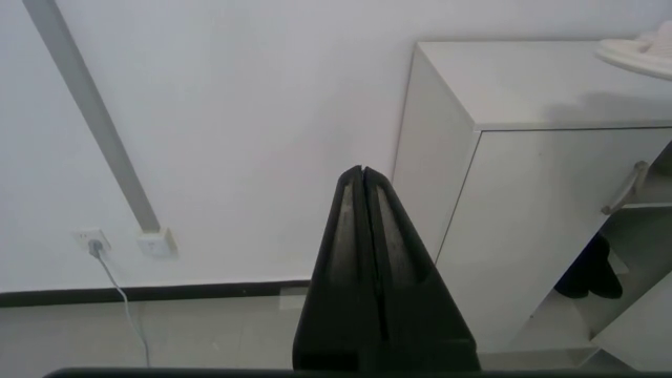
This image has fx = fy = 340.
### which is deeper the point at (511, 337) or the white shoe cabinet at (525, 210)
the point at (511, 337)

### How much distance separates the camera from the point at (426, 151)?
approximately 485 millimetres

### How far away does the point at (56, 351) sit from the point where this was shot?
approximately 873 millimetres

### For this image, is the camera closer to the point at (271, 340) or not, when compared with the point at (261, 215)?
no

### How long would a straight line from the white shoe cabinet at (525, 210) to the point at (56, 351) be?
approximately 1123 millimetres

